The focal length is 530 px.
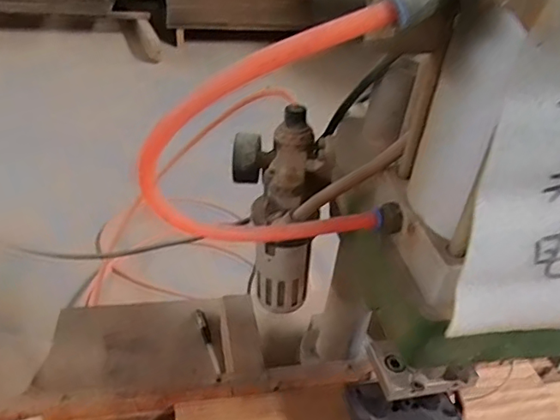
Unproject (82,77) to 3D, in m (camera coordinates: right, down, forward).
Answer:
(-0.878, -0.590, 2.349)

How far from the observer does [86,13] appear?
253.3 centimetres

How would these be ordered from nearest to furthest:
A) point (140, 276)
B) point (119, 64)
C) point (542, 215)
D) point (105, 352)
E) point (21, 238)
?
point (542, 215) → point (105, 352) → point (140, 276) → point (21, 238) → point (119, 64)

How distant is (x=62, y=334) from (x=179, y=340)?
165 mm

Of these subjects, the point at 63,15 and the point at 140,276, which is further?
the point at 63,15

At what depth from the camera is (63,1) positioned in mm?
2470

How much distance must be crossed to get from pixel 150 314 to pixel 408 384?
0.458 m

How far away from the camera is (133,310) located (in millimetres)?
772

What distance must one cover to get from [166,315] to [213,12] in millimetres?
2007

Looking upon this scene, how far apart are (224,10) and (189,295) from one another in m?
1.546

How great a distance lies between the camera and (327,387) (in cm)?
55.8

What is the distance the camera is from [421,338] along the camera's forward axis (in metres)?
0.325

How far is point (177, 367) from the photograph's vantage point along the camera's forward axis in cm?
71.8

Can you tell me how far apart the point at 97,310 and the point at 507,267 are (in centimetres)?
61.5

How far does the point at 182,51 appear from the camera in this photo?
8.044 feet

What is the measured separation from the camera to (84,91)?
2201 millimetres

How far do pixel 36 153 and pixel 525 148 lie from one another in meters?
1.582

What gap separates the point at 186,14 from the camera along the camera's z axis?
2.449 metres

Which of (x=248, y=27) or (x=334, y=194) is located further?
(x=248, y=27)

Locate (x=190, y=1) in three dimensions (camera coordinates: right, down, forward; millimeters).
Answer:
(-409, -957, 2419)

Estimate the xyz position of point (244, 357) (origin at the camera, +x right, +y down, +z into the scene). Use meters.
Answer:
(-0.043, 0.181, 0.650)

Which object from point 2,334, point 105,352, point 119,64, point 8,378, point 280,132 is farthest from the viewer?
point 119,64

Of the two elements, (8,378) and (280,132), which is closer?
(280,132)
